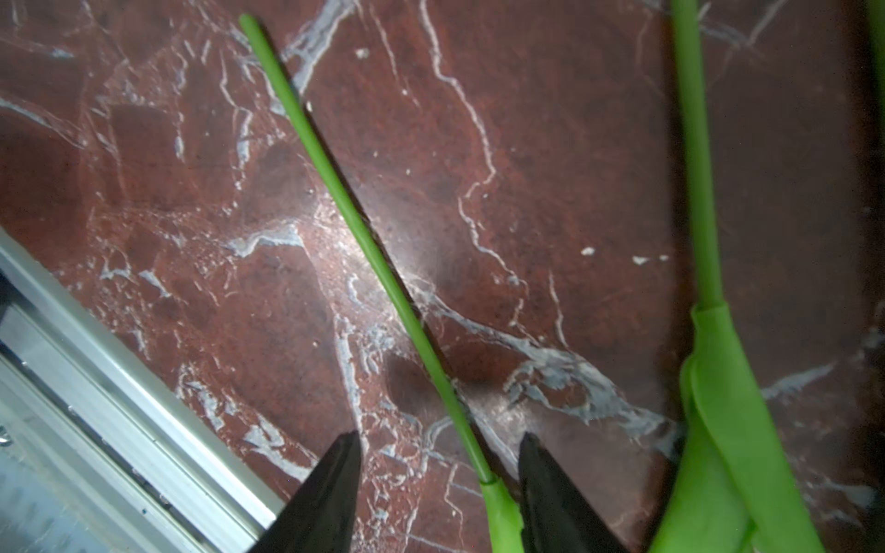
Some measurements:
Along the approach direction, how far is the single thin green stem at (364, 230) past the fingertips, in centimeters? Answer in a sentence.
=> Looking down the gripper's axis, the fingertips are behind the single thin green stem at (364, 230) by 4.0 centimeters.
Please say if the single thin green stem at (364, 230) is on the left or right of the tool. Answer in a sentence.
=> To bring the tool in line with the single thin green stem at (364, 230), nudge it left.
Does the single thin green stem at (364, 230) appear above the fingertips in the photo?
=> Yes.
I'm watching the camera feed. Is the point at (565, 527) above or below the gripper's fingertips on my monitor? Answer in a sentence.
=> In the photo, the point at (565, 527) is below the gripper's fingertips.
